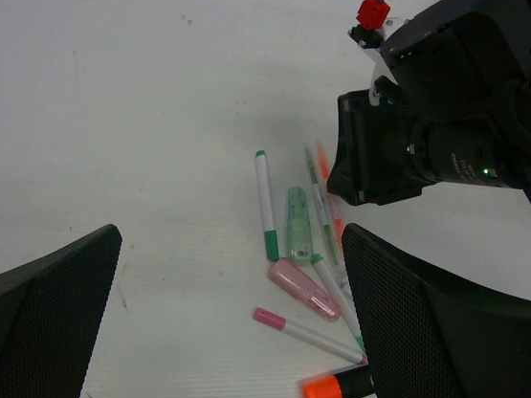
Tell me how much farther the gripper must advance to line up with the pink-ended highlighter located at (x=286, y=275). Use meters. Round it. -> It's 0.11 m.
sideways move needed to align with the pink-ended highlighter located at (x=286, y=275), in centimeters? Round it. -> It comes to 5 cm to the right.
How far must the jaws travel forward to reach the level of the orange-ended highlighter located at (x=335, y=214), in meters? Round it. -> Close to 0.18 m.
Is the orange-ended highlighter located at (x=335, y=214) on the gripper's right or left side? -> The orange-ended highlighter located at (x=335, y=214)? right.
